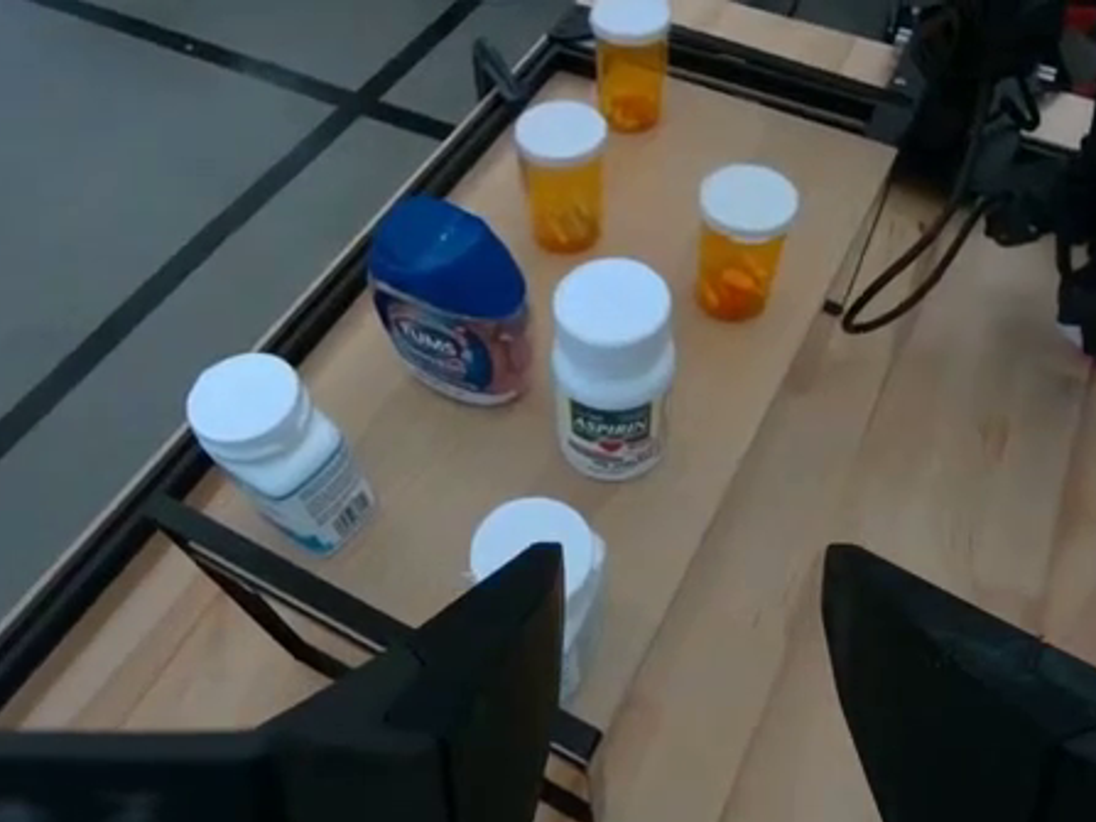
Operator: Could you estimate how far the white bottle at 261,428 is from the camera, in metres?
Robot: 0.273 m
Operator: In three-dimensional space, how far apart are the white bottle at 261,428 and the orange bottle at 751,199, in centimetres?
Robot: 22.9 cm
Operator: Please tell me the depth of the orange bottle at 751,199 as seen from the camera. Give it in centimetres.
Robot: 36.1 cm
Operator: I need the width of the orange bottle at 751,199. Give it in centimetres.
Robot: 3.7 cm
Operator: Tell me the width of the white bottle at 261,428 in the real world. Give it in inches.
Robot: 1.5 in
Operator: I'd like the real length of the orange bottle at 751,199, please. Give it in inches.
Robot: 2.9 in
